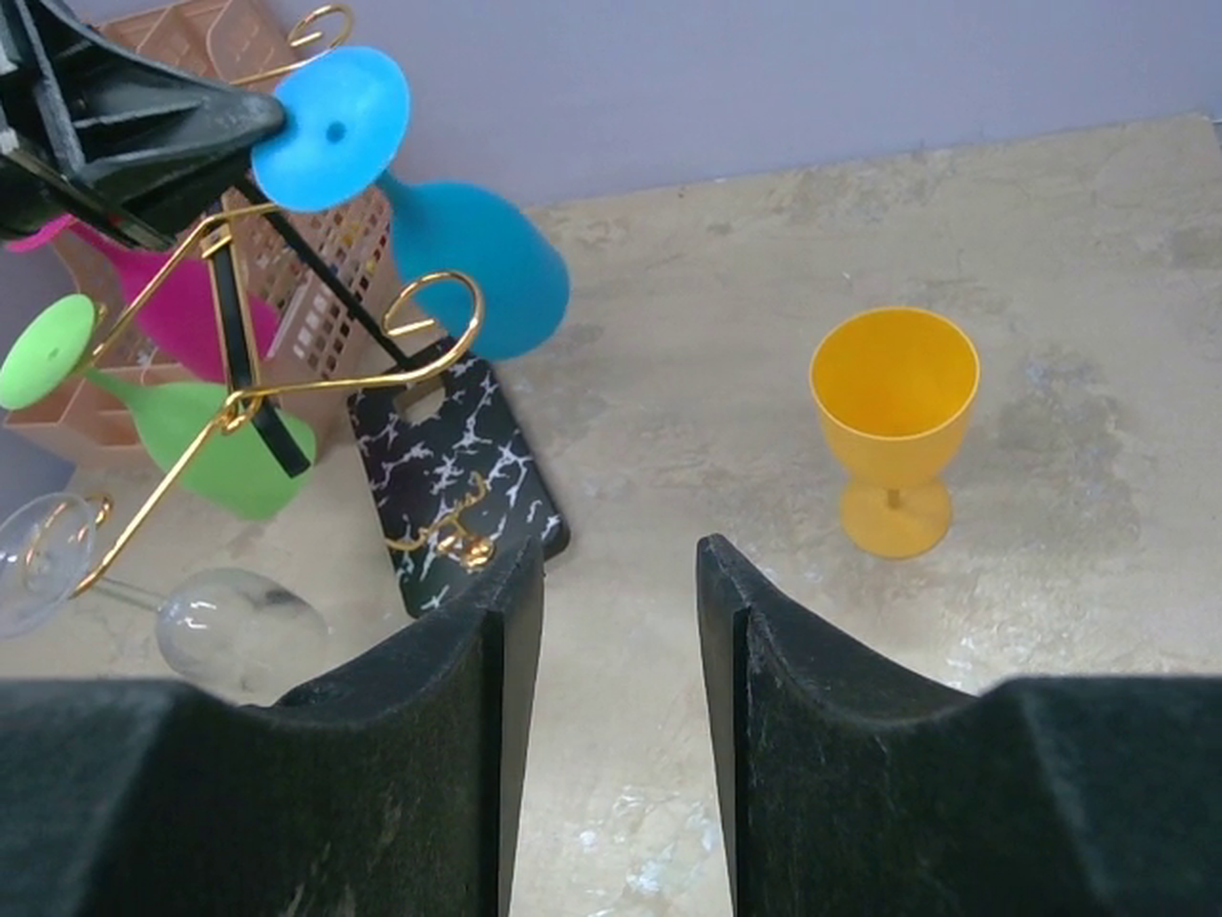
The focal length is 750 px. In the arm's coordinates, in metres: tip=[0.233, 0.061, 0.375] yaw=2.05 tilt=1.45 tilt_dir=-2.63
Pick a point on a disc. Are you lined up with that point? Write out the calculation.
Disc: at (346, 100)
Where the gripper would land if lowered straight down: (808, 798)
Error right in the picture ≈ -0.119 m
Error up in the picture ≈ 0.222 m
Picture right, in the arm's axes = (cos(yaw), sin(yaw)) = (cos(2.05), sin(2.05)) = (-0.461, 0.887)
Picture up, in the arm's axes = (-sin(yaw), cos(yaw)) = (-0.887, -0.461)
Move = error right × picture right + error up × picture up = -0.119 × (-0.461, 0.887) + 0.222 × (-0.887, -0.461) = (-0.142, -0.208) m
Goal = tip + move = (0.233, 0.061) + (-0.142, -0.208) = (0.091, -0.147) m
Length of the move = √((-0.142)² + (-0.208)²) = 0.252 m
Lined up (within 0.02 m)? 0.252 ≥ 0.02, so no
